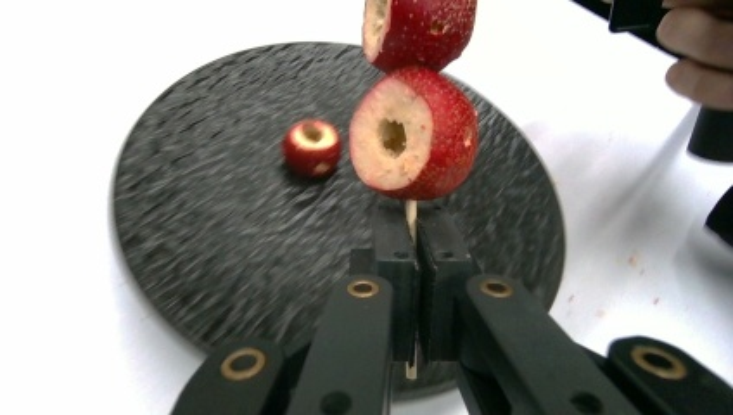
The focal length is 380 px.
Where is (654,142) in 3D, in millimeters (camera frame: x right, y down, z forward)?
(220, -49, 282)

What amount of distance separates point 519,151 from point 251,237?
0.499 feet

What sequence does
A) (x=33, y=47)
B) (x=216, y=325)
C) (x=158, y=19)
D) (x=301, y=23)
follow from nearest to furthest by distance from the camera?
(x=216, y=325), (x=33, y=47), (x=158, y=19), (x=301, y=23)

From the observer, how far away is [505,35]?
0.347m

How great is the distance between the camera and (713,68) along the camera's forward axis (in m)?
0.161

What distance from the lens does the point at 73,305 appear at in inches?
5.53

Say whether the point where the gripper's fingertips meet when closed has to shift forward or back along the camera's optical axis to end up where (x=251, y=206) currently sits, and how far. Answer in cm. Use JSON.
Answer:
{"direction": "forward", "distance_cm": 5.5}

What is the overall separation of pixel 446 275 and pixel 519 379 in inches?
1.06

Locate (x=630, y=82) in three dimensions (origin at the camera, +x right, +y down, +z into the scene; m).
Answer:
(0.240, -0.113, 0.336)

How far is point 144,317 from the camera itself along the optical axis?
5.61 inches

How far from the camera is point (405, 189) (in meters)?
0.083

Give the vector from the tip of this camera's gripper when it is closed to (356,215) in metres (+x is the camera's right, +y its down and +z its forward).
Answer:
(-0.015, -0.003, 0.067)

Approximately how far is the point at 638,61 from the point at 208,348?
1.468 ft

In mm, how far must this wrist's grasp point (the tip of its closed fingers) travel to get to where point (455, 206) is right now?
87

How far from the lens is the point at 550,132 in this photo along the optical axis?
26.6cm

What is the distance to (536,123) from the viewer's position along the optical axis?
269mm

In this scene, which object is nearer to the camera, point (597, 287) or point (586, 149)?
point (597, 287)

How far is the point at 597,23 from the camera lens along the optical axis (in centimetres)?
40.8

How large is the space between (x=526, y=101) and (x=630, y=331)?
0.578 feet

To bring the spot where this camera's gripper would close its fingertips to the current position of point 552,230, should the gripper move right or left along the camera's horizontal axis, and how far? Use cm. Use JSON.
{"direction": "right", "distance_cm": 7.9}

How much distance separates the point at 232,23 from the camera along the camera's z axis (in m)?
0.273

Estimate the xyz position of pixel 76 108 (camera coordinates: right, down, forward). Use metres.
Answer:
(-0.154, -0.053, 0.198)

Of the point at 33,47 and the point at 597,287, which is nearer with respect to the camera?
the point at 597,287

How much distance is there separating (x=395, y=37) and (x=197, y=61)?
0.201 meters

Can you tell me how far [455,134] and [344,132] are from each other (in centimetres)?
14.5

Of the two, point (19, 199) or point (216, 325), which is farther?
point (19, 199)

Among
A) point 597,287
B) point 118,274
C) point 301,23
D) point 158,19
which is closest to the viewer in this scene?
point 118,274
